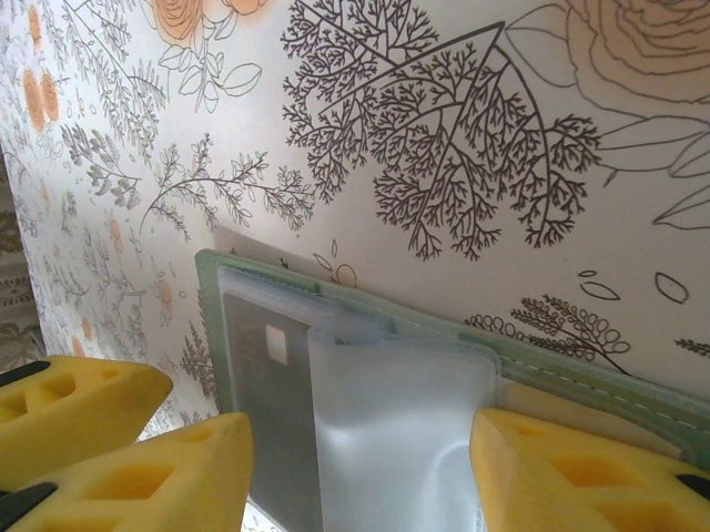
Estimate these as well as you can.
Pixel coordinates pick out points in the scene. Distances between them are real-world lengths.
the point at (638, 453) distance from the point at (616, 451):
0.3 centimetres
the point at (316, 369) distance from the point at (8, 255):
54.0 centimetres
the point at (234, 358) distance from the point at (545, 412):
10.2 centimetres
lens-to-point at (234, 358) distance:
14.9 centimetres
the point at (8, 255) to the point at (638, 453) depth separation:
41.4 centimetres
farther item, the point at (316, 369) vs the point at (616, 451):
the point at (316, 369)
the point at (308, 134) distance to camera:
11.5 centimetres
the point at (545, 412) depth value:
8.5 centimetres
